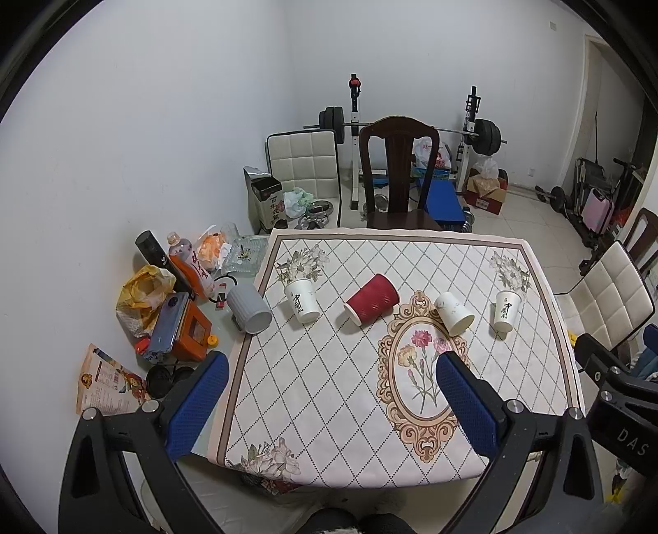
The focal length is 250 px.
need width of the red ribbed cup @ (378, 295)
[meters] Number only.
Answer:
0.072
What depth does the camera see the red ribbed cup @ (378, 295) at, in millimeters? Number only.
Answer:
536
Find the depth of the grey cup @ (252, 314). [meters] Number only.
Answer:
0.528
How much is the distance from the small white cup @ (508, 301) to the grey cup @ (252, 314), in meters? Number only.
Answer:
0.598
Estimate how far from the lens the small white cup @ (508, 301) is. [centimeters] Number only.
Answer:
49.7
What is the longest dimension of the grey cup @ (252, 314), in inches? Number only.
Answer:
4.8
